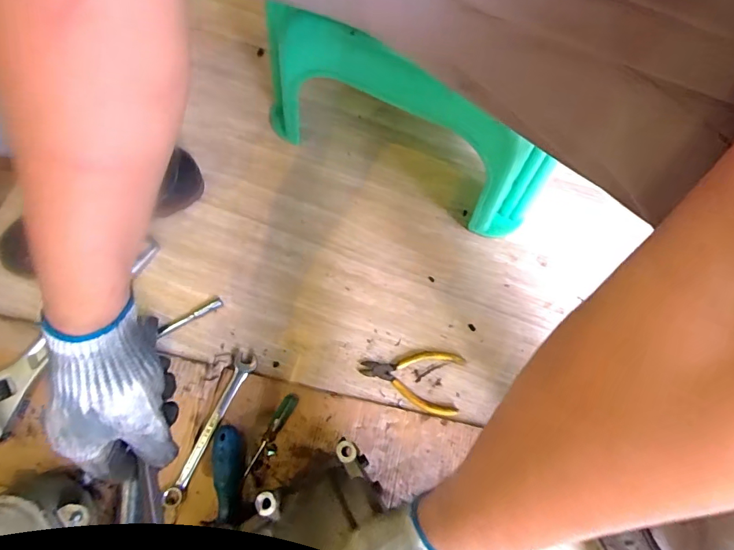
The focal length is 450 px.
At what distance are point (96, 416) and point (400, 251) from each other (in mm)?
370

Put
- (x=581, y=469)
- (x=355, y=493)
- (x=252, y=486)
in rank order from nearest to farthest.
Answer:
(x=581, y=469) < (x=355, y=493) < (x=252, y=486)

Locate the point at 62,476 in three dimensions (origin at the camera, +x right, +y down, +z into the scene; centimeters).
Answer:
(-31.4, 20.8, 46.3)

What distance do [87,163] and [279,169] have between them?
1.247 ft

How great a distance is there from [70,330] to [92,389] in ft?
0.132

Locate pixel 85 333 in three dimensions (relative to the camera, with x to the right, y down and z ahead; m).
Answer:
(-0.173, 0.036, 0.276)

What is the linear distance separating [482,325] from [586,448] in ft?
1.168

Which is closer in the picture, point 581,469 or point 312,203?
point 581,469

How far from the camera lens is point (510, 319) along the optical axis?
0.543m

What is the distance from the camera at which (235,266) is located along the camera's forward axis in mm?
551

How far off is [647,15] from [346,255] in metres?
0.416

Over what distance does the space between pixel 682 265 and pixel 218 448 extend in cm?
43.4

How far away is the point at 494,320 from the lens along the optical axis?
0.543 meters

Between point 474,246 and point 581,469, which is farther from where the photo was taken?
point 474,246

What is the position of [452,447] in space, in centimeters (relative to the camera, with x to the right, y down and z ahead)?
(9.3, 18.8, 49.5)

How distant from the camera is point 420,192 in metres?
0.583

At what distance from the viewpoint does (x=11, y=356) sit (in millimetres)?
501

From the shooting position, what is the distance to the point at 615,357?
0.182m

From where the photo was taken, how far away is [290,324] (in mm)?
533

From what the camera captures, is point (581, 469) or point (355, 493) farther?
point (355, 493)

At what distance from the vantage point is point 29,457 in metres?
0.471

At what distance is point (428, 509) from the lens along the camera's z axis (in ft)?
0.918

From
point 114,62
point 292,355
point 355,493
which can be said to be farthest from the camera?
point 292,355
